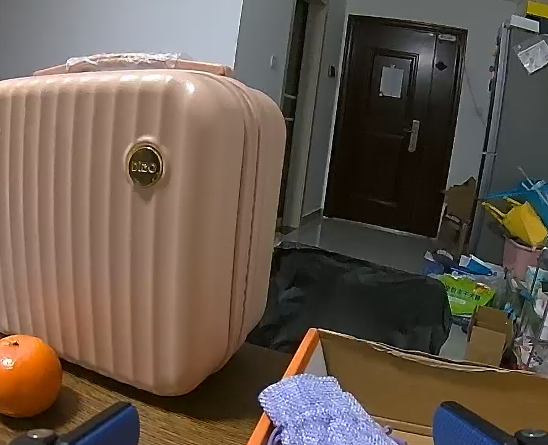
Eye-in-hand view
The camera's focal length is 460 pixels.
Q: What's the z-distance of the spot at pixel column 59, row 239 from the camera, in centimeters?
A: Around 31.7 centimeters.
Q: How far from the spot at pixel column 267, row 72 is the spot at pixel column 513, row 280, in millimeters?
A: It comes to 2012 millimeters.
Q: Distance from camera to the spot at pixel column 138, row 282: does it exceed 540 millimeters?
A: no
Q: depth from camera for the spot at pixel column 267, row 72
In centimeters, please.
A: I'd estimate 301.0 centimeters.
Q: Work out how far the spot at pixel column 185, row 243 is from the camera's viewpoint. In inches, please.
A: The camera is 11.2 inches from the spot at pixel column 185, row 243.
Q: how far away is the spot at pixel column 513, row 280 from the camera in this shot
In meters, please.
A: Estimated at 2.200 meters.
